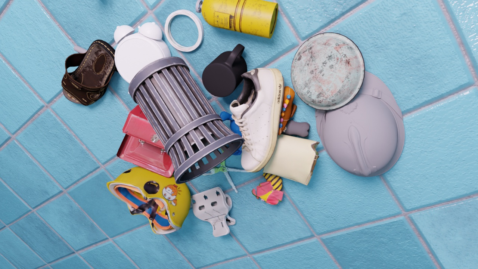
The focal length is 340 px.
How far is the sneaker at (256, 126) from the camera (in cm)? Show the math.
Edge pixels: (261, 68), (247, 172)
True size across the view ≈ 23.0 cm
Size in the image = √((261 - 247)² + (172 - 68)²) = 105 px
Distance = focal length · true size / size in the image = 340 · 23.0 / 105 = 74.5 cm
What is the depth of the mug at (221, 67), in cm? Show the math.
Edge pixels: (203, 84), (244, 48)
True size across the view ≈ 12.1 cm
Size in the image = √((244 - 203)² + (84 - 48)²) = 55 px
Distance = focal length · true size / size in the image = 340 · 12.1 / 55 = 74.8 cm
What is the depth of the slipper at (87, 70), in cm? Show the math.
Edge pixels: (93, 41), (93, 103)
True size across the view ≈ 15.9 cm
Size in the image = 103 - 41 = 62 px
Distance = focal length · true size / size in the image = 340 · 15.9 / 62 = 87.2 cm
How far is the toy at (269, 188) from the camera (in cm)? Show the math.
Edge pixels: (267, 173), (267, 203)
True size across the view ≈ 8.1 cm
Size in the image = 203 - 173 = 30 px
Distance = focal length · true size / size in the image = 340 · 8.1 / 30 = 91.8 cm
